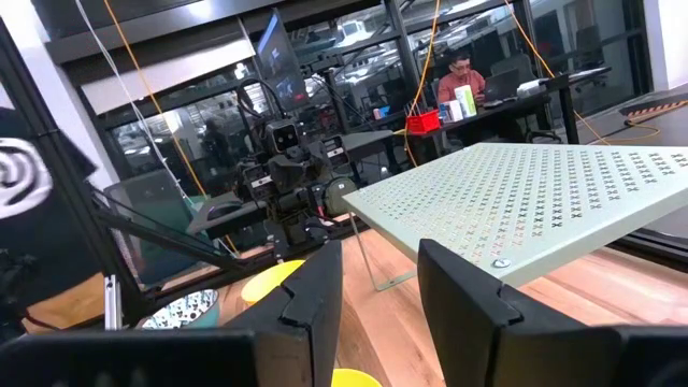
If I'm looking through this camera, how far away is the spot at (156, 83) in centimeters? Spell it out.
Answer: Three hundred centimetres.
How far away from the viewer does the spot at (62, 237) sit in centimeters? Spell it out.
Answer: Seventy centimetres.
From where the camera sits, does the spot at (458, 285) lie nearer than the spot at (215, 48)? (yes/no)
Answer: Yes.
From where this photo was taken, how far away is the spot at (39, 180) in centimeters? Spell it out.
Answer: Sixty-six centimetres.
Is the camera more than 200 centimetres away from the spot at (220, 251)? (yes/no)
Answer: No.
